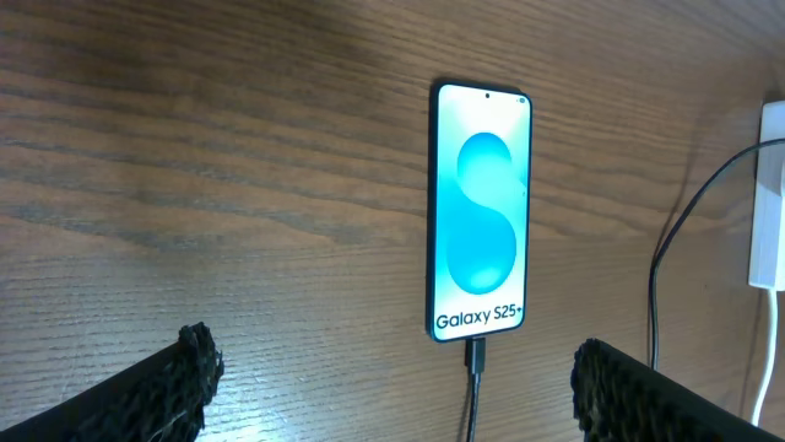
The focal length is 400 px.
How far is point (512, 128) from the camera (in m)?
0.257
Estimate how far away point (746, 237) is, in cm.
43.5
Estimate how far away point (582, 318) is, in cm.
31.7
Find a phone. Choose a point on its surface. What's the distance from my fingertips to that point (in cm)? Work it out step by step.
Where the fingertips would meet: pixel (391, 362), depth ≈ 9.5 cm
Phone: pixel (481, 112), depth ≈ 24.6 cm
Forward = object depth - fingertip depth = 24.6 - 9.5 = 15.1 cm
Right of the fingertips ≈ 5.4 cm
Down from the fingertips ≈ -10.1 cm
Total distance = sqrt(forward^2 + right^2 + down^2) = sqrt(15.1^2 + 5.4^2 + (-10.1)^2) = 19.0 cm
